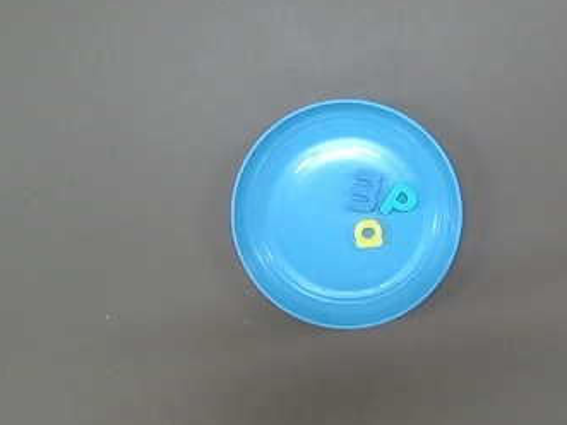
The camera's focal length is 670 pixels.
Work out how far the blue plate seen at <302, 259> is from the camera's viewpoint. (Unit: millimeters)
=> Maybe 591mm.
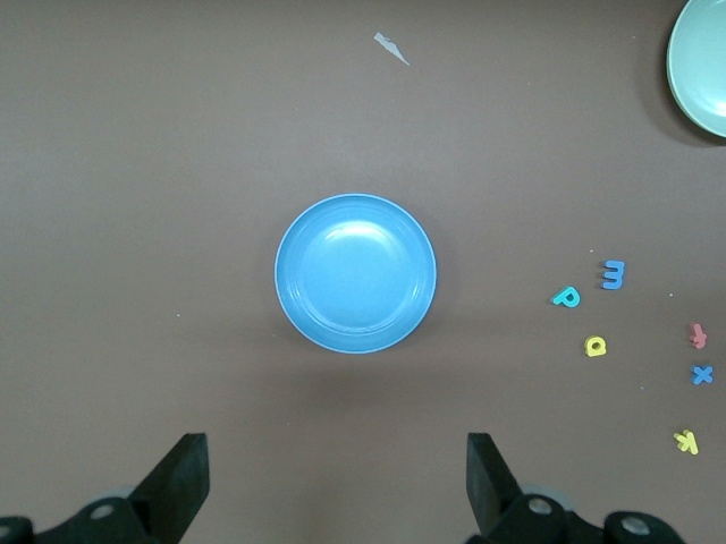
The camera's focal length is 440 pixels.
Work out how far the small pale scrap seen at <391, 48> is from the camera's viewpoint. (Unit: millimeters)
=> Maybe 531mm.
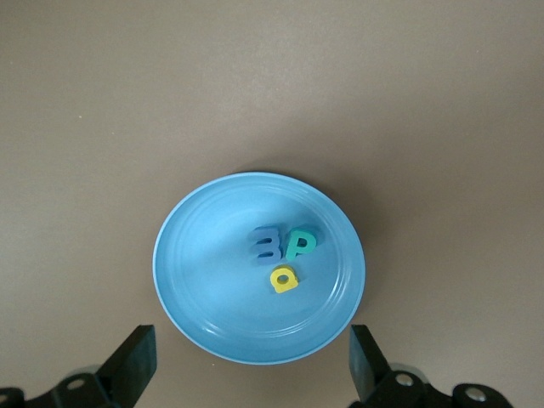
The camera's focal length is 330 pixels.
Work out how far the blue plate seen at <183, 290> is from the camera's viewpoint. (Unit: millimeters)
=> Maybe 325mm.
